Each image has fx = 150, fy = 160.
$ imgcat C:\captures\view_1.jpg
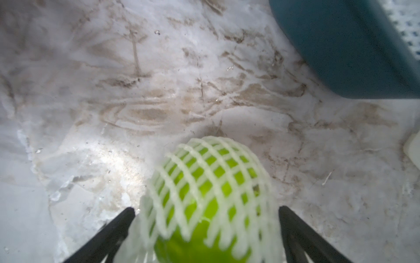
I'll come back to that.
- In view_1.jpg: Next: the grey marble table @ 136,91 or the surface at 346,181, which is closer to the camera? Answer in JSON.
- {"result": "grey marble table @ 136,91"}
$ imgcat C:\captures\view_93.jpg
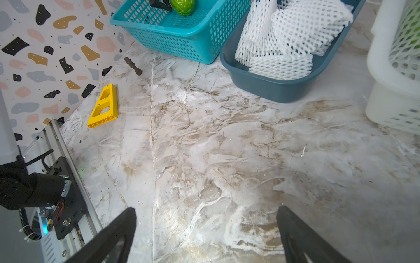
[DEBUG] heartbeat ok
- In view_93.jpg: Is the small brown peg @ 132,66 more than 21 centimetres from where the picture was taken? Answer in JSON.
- {"result": true}
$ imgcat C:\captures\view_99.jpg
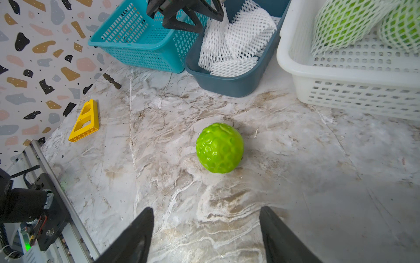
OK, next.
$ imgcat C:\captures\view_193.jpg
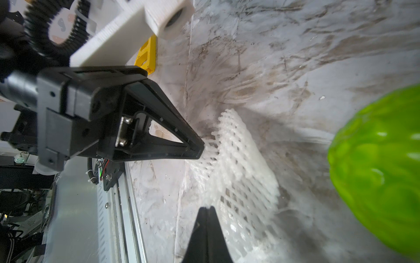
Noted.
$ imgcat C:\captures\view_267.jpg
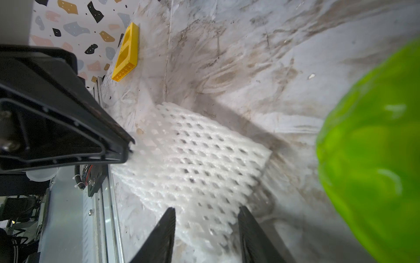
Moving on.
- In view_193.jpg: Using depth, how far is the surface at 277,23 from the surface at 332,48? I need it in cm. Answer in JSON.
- {"result_cm": 6.8}
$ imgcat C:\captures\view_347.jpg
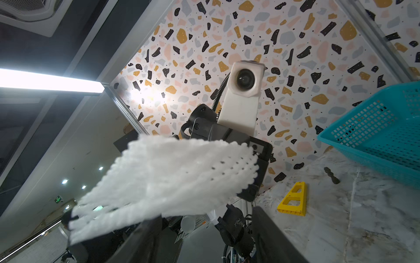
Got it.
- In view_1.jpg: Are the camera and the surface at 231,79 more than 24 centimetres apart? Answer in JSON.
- {"result": false}
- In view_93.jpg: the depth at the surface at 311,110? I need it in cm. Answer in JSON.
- {"result_cm": 23.2}
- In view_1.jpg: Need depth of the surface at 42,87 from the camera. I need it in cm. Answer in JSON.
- {"result_cm": 11.0}
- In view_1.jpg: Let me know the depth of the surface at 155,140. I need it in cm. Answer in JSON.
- {"result_cm": 12.5}
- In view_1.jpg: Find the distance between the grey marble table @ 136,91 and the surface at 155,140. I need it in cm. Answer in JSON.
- {"result_cm": 4.0}
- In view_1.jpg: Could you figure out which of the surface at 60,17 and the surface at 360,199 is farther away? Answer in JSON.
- {"result": "surface at 360,199"}
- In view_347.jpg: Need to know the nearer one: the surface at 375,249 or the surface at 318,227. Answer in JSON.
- {"result": "surface at 375,249"}
